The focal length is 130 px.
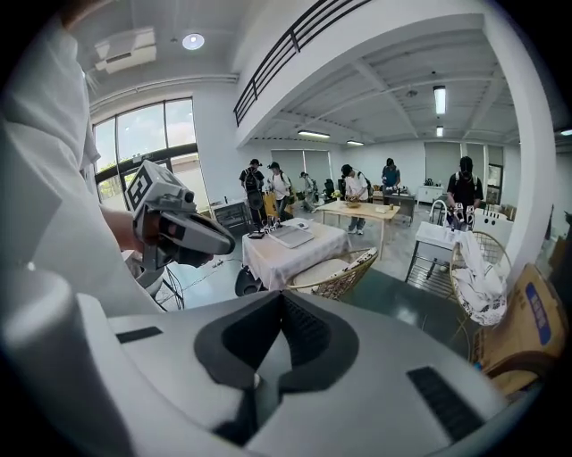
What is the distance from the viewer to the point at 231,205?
296.1 cm

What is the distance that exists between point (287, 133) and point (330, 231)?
4486 millimetres

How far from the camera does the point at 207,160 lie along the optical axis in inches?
138.24

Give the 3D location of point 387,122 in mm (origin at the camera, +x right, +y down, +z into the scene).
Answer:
(3146, -3206, 2912)

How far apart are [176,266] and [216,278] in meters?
1.127

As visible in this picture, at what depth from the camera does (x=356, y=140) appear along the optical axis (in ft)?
15.645

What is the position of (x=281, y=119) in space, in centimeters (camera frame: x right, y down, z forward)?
(-9.0, -241.6, 254.5)

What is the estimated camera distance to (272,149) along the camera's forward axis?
4.576m

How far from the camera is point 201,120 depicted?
305.8 centimetres

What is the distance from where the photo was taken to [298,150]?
17.430 feet

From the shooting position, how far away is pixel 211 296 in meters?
1.381

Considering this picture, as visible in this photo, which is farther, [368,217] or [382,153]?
[382,153]

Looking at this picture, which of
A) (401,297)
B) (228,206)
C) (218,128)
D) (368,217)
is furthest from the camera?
(218,128)

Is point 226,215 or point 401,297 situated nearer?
point 401,297

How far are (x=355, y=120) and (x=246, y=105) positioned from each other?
124.62 inches

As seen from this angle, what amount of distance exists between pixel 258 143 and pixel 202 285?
4588 mm

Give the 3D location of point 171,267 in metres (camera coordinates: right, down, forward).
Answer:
(-2.130, 0.762, 2.018)

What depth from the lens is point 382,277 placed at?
1222mm

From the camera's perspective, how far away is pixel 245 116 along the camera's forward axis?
2832 mm

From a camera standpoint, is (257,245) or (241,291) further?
(241,291)

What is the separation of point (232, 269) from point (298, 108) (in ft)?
11.351

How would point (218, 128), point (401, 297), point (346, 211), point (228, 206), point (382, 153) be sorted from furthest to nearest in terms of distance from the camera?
point (382, 153), point (218, 128), point (228, 206), point (346, 211), point (401, 297)

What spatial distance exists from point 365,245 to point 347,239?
1.792 m
